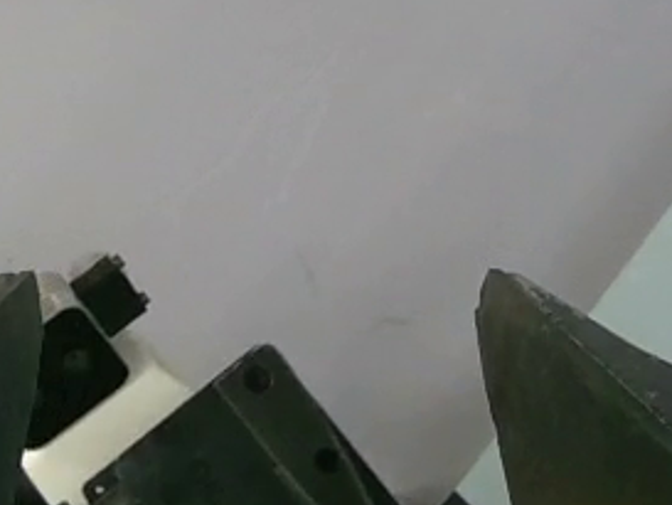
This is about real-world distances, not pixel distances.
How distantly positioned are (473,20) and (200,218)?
0.28 metres

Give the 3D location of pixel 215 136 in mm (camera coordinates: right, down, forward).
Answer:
(-95, -91, 745)

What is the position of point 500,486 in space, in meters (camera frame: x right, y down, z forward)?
(0.133, 0.190, 0.812)

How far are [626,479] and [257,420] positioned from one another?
0.666 ft

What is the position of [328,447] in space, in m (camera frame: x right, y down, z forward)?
(-0.003, 0.056, 0.285)

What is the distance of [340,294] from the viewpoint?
0.81m

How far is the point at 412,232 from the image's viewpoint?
2.701 ft

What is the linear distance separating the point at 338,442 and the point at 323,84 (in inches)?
20.29

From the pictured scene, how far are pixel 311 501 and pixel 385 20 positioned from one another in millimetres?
561

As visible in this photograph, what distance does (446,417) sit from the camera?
34.46 inches

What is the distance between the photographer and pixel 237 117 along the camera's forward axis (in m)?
0.75

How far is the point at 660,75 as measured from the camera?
87.2 cm

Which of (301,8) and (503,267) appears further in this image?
(503,267)

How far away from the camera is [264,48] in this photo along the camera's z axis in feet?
2.44

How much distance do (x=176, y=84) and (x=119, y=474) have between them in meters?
0.48

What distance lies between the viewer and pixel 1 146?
0.69 meters

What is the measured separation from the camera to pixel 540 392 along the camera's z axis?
0.404 feet

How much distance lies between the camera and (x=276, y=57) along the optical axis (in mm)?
748

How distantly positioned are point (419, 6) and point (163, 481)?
567mm
